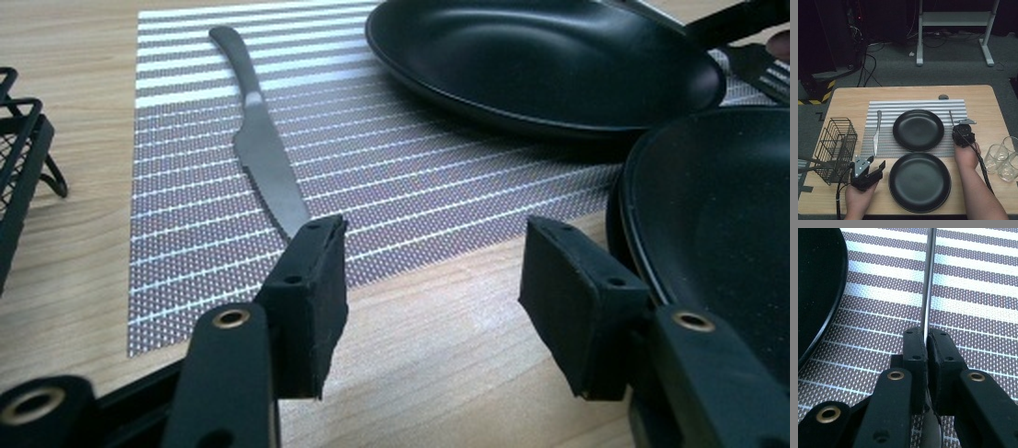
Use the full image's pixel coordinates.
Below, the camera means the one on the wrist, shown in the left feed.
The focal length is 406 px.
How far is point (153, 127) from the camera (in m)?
0.20
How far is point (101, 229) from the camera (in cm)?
15.3
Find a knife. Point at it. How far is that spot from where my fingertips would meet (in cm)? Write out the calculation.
Where the fingertips would meet: pixel (430, 253), depth ≈ 11.4 cm
Knife: pixel (263, 148), depth ≈ 19.4 cm
Ahead = object depth - fingertip depth = 19.4 - 11.4 = 8.0 cm
Right of the fingertips ≈ -7.3 cm
Down from the fingertips ≈ -4.5 cm
Distance = sqrt(ahead^2 + right^2 + down^2) = sqrt(8.0^2 + (-7.3)^2 + (-4.5)^2) = 11.7 cm
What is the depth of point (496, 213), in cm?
17.5
